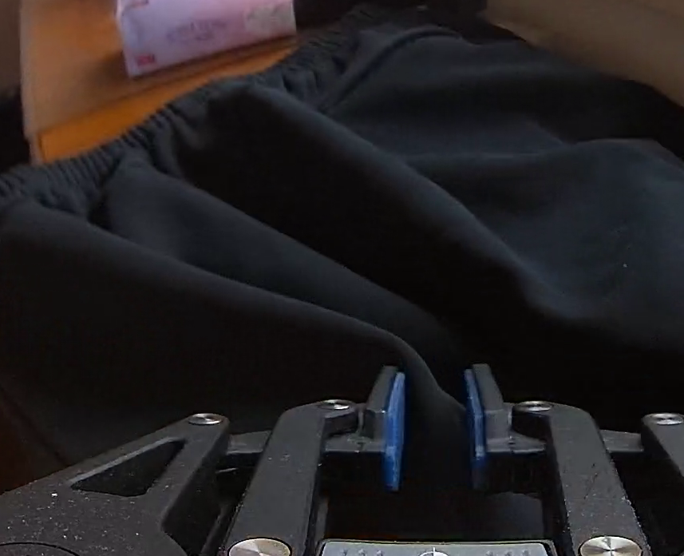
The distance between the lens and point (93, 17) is 25.8 inches.
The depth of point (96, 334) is 7.3 inches.
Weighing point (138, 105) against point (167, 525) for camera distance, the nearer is point (167, 525).
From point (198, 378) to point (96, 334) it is 1.6 inches.
